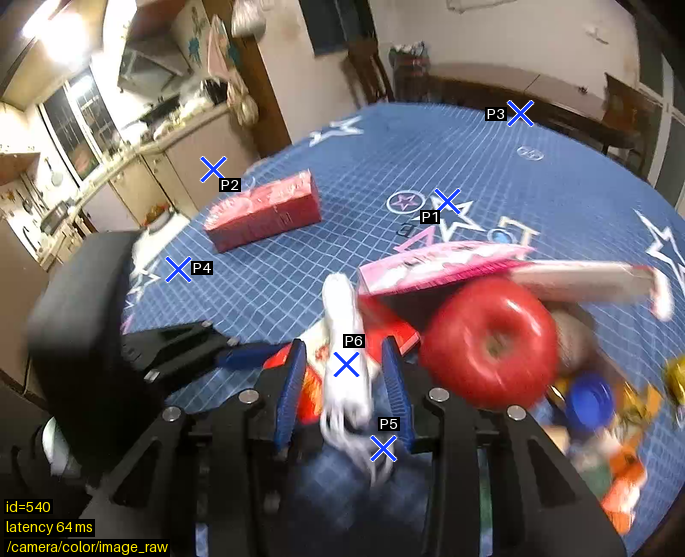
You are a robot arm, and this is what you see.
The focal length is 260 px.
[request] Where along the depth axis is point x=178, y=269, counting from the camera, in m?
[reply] approx. 0.300 m
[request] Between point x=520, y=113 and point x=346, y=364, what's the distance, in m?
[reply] approx. 0.934 m
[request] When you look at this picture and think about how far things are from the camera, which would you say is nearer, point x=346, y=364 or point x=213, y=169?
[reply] point x=346, y=364
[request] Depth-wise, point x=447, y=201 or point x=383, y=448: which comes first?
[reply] point x=383, y=448
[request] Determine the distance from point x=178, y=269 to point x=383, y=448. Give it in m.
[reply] approx. 0.322 m
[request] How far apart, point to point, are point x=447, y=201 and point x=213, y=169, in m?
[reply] approx. 1.436 m
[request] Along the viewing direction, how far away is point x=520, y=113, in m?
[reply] approx. 0.574 m
